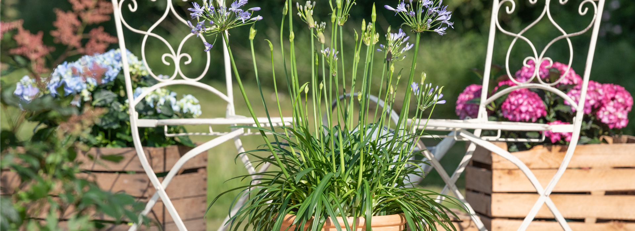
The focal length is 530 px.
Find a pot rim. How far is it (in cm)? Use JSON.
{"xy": [358, 221], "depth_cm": 116.7}
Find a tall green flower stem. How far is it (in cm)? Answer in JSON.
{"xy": [251, 108], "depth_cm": 118.5}
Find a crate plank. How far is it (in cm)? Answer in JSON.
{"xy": [133, 161], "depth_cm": 191.6}
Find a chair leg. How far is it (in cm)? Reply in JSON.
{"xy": [461, 166], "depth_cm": 173.4}
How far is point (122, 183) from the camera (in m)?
1.904
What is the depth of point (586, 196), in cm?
187.3
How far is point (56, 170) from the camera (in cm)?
95.0
